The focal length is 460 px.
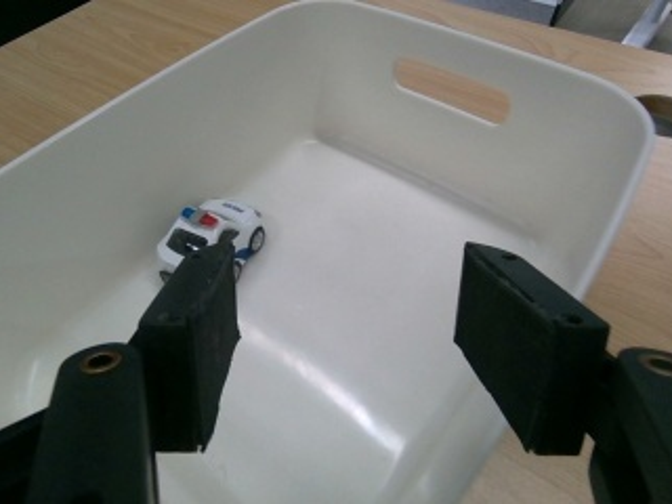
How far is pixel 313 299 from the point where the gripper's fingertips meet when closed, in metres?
0.137

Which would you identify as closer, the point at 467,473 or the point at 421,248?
the point at 467,473

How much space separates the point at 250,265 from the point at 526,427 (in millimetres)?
203

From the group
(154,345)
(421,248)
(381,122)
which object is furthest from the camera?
(381,122)

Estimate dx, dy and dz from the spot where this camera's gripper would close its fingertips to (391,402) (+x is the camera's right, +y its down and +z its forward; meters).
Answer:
(0.024, 0.063, 0.101)

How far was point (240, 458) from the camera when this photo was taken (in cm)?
19.9

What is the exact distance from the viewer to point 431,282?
25.3cm

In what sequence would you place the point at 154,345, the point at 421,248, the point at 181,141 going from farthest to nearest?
1. the point at 421,248
2. the point at 181,141
3. the point at 154,345

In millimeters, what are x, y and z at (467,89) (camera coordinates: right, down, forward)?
(101, -127, 360)

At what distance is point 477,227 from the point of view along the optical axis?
0.903 feet

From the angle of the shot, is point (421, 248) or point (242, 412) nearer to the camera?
point (242, 412)

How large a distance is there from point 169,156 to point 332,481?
18.1 cm

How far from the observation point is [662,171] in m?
0.304

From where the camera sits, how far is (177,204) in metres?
0.260

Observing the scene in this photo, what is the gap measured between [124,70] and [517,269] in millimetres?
411

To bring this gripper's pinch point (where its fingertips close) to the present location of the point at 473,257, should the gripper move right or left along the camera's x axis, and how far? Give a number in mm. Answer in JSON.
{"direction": "right", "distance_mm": 26}

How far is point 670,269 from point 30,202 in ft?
1.066

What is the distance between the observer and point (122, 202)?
23.1cm

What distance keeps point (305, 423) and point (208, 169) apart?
0.505ft

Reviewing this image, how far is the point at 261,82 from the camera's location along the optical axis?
10.61 inches

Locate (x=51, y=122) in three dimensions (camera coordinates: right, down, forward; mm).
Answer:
(-227, -103, 349)

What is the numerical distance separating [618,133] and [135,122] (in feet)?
0.721

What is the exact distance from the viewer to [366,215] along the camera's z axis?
28.3 cm

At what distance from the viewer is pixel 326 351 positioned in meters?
0.230

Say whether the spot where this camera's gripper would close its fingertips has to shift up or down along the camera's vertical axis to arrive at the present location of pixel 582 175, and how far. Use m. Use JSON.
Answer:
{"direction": "up", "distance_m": 0.043}

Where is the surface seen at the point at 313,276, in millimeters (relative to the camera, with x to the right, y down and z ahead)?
(-13, 14, 257)

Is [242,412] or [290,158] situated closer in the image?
[242,412]
